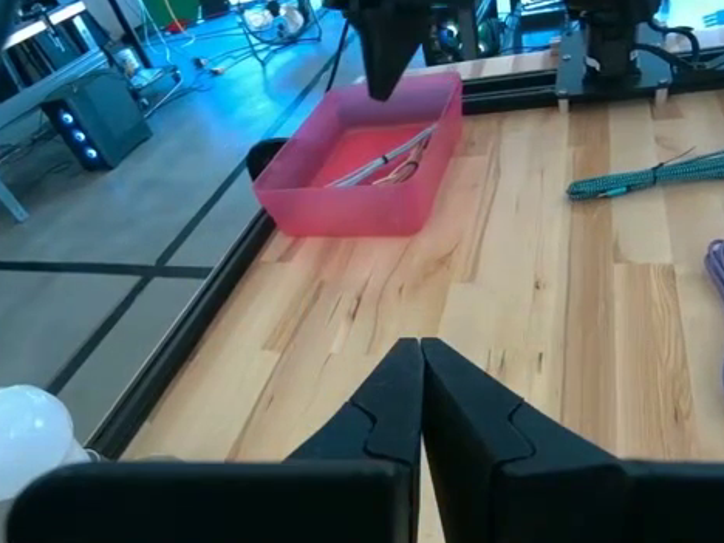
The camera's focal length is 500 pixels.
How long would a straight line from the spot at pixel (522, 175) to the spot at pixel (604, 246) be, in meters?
approximately 0.14 m
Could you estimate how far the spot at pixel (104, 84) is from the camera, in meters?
approximately 3.27 m
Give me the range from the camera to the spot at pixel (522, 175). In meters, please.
approximately 0.54 m
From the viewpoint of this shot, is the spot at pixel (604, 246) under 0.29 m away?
no
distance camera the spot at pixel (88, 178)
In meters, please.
approximately 3.26 m
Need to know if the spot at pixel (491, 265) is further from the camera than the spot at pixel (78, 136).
no
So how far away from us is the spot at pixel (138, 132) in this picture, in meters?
approximately 3.53 m
